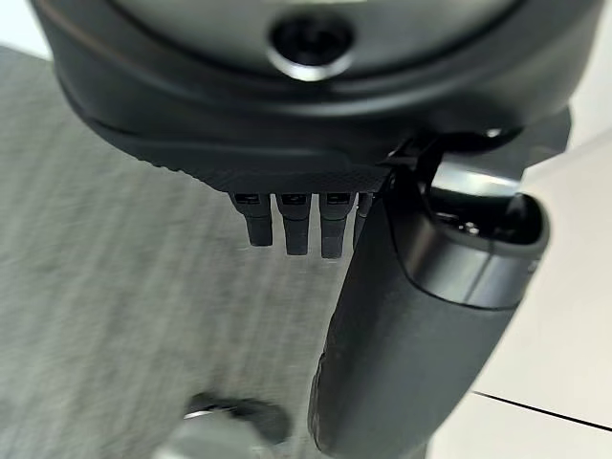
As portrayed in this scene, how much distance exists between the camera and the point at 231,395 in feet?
1.737

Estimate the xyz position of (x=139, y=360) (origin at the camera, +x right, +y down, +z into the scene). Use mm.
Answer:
(-325, 216, 523)

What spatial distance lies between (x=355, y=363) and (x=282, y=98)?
61mm

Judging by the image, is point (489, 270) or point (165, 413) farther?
point (165, 413)

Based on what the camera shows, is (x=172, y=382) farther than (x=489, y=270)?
Yes

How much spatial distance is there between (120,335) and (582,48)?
0.663m

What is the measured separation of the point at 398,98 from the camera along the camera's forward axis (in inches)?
1.86

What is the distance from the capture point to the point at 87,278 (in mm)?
545

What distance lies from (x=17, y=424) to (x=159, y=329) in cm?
27.9

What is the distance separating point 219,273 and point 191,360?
0.165m

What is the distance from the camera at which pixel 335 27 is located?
0.041 metres

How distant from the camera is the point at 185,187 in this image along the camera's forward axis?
23.15 inches

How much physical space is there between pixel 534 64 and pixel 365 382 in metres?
0.071

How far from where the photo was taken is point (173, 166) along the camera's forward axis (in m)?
0.066

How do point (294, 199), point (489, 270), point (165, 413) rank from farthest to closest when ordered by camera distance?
point (165, 413) > point (294, 199) > point (489, 270)

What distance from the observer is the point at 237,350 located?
0.547 m

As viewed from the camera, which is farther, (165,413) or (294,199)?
(165,413)

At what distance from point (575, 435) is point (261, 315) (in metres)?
0.484

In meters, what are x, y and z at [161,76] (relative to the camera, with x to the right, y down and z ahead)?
(-0.024, -0.025, 0.045)

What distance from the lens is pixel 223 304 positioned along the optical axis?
559 mm

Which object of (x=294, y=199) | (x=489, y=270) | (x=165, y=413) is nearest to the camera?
(x=489, y=270)

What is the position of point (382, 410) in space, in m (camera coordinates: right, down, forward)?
(0.016, 0.044, 0.074)

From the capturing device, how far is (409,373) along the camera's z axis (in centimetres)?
6.7
